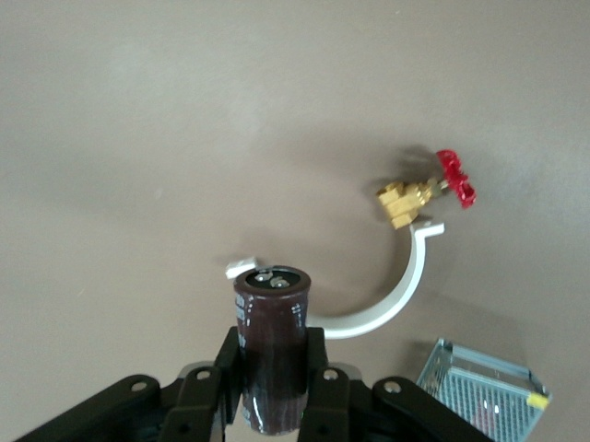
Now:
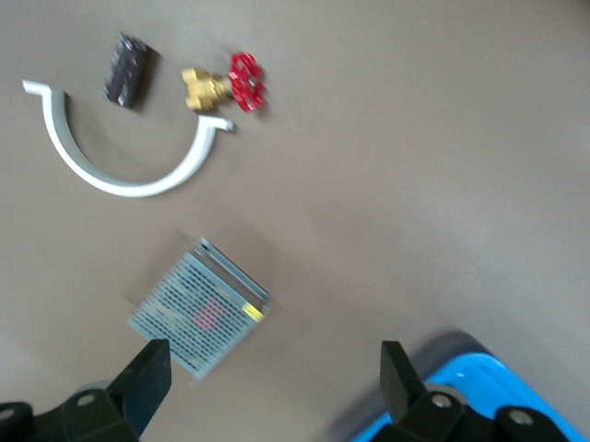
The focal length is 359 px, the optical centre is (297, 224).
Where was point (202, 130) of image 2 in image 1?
[419, 243]
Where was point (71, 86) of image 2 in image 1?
[258, 249]
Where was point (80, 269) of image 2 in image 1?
hidden
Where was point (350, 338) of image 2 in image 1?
out of view
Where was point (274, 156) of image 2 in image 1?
[490, 232]
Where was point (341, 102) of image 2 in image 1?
[549, 150]
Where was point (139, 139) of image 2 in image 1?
[343, 272]
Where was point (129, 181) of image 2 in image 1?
[345, 315]
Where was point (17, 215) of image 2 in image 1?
hidden
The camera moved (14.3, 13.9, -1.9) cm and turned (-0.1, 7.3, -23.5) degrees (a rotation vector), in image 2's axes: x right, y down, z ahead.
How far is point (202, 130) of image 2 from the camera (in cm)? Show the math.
Match in image 1: (419, 243)
Lens distortion: small
Corrected for the turn = (419, 243) rotated by (0.1, -7.3, 23.5) degrees = (354, 278)
Disparity in x = 354 - 202 = 152 px
Pixels from centre = 354 - 297 = 57 px
Depth = (focal length × move right - pixels from centre × move ahead) / disparity = (359 × 14.3 - 57 × (-1.9)) / 152 = (5133.7 - (-108.3)) / 152 = 5242 / 152 = 34.5 cm
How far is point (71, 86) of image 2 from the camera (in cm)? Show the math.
Match in image 1: (258, 249)
Lens distortion: small
Corrected for the turn = (258, 249) rotated by (0.1, -7.3, 23.5) degrees = (205, 222)
Disparity in y = 222 - 86 = 136 px
Pixels from centre = 222 - 224 = -2 px
Depth = (focal length × move down - pixels from centre × move ahead) / disparity = (359 × 13.9 - (-2) × (-1.9)) / 136 = (4990.1 - 3.8) / 136 = 4986.3 / 136 = 36.7 cm
